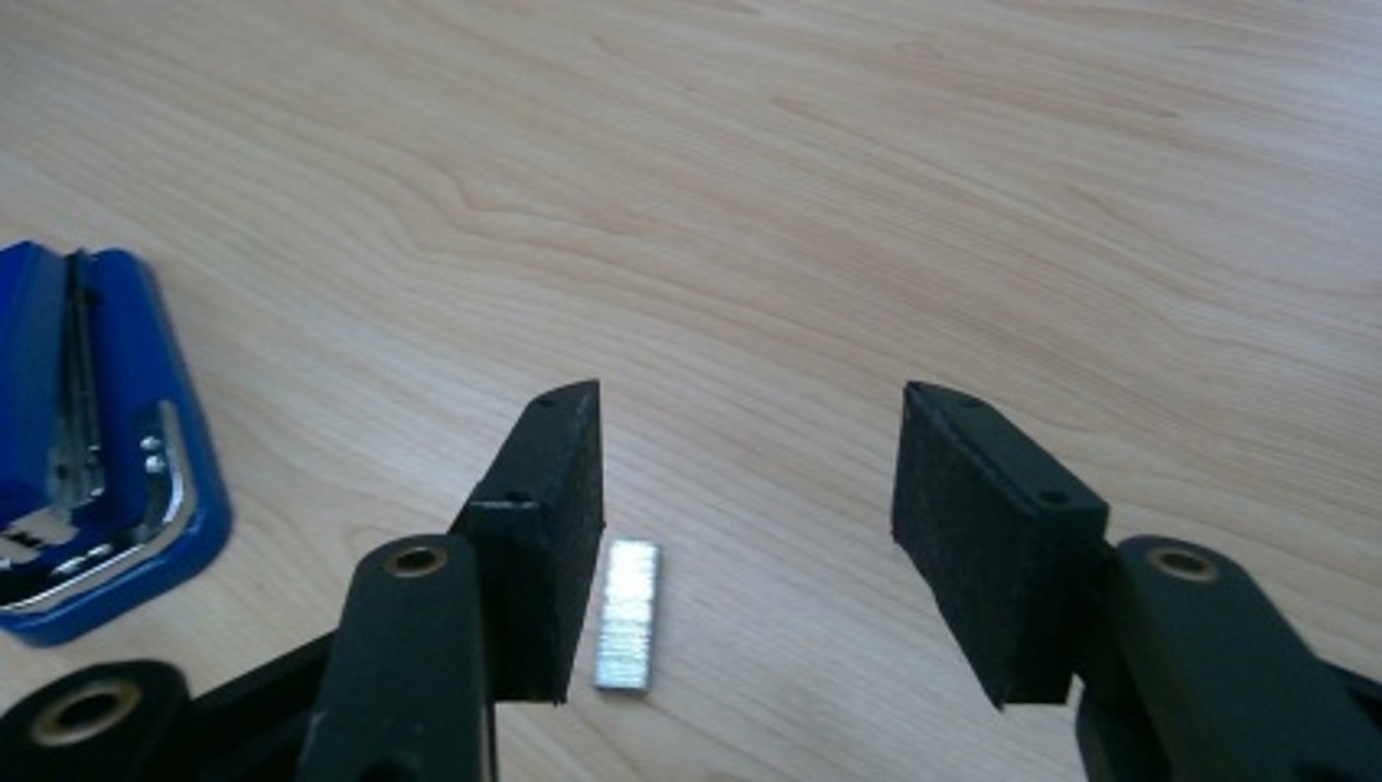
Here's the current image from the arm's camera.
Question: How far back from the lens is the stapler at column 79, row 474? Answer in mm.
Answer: Roughly 183mm.

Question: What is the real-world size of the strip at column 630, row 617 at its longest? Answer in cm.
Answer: Roughly 3.4cm.

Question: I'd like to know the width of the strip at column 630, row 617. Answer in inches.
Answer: Roughly 0.5in.

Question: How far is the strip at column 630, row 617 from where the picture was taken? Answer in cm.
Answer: Roughly 17.1cm.

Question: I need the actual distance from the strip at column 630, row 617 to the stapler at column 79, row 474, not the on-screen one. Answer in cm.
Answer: Roughly 14.8cm.

